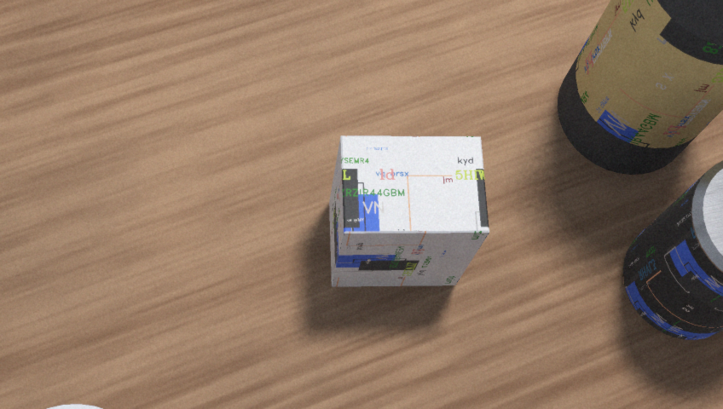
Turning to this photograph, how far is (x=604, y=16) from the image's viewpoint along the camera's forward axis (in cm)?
54.4

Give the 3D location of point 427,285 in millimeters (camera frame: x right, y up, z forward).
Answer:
(39, -48, 575)

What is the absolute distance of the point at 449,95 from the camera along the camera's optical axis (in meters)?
0.622

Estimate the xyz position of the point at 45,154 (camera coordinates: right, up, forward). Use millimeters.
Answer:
(-189, 30, 582)

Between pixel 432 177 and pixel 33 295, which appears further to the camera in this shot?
pixel 33 295

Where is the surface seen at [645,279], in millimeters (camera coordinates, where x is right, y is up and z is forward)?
(161, -42, 552)

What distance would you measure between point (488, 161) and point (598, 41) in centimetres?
10.3

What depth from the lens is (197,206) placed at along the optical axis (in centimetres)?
57.9

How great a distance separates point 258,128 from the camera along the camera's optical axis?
1.974 feet

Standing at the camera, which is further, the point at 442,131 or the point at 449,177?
the point at 442,131

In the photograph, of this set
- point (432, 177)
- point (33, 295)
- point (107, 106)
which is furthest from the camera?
point (107, 106)

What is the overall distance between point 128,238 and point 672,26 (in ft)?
1.051

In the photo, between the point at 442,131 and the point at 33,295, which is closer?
the point at 33,295

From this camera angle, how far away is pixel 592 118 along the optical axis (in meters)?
0.582

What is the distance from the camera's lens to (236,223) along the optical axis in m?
0.578

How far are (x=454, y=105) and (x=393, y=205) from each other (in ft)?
0.501

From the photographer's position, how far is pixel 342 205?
0.490m

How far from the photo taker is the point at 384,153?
498 millimetres

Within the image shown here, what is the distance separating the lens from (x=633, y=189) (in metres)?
0.610

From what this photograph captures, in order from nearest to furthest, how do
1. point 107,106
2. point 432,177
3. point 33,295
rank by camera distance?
point 432,177, point 33,295, point 107,106

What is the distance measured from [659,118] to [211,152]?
0.860 feet

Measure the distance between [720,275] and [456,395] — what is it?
16.0 centimetres

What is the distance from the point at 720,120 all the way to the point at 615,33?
152mm
